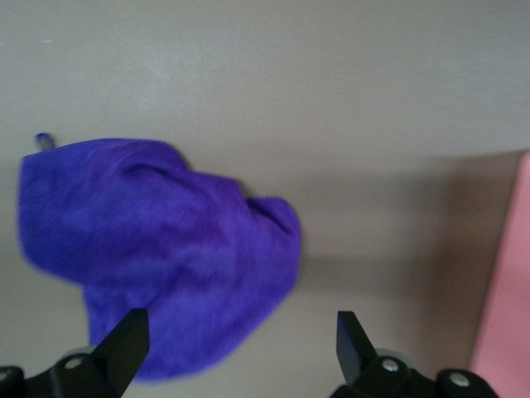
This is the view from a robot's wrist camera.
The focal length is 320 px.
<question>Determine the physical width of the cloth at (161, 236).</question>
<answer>approximately 25.4 centimetres</answer>
